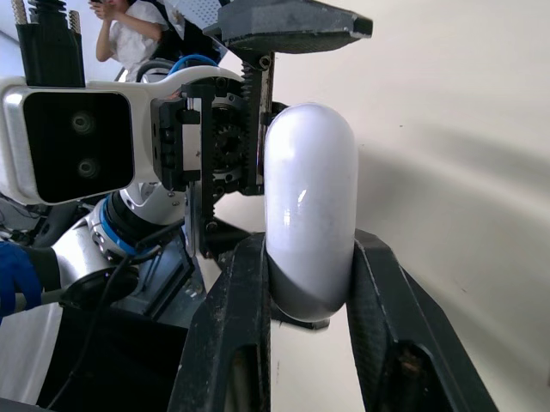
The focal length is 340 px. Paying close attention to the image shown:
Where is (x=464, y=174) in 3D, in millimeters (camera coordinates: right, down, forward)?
(112, -20, 197)

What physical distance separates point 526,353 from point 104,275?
0.299m

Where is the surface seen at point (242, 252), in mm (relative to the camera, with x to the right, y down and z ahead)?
(-8, 10, 78)

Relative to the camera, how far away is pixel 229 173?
0.151 meters

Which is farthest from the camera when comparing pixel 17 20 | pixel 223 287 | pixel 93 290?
pixel 93 290

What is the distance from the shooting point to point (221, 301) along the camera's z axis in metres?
0.065

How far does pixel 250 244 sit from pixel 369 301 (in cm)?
3.1

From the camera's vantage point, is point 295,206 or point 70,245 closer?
point 295,206

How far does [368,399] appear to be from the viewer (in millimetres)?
68

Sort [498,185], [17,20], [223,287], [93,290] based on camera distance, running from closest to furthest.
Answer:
[223,287] < [17,20] < [498,185] < [93,290]

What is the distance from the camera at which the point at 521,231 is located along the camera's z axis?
0.164m

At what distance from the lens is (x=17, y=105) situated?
109 millimetres

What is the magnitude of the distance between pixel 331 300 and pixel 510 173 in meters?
0.158

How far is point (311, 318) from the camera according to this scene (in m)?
0.078

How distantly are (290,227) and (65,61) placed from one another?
10.7cm

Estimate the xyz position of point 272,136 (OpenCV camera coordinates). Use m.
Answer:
(-0.001, -0.017, 0.078)

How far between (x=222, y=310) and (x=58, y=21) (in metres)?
0.119

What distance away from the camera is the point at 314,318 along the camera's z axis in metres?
0.078

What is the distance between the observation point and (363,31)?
0.263ft

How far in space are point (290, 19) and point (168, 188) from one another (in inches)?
3.23

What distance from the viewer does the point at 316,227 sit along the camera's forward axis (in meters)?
0.074

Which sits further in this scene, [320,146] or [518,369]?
[518,369]
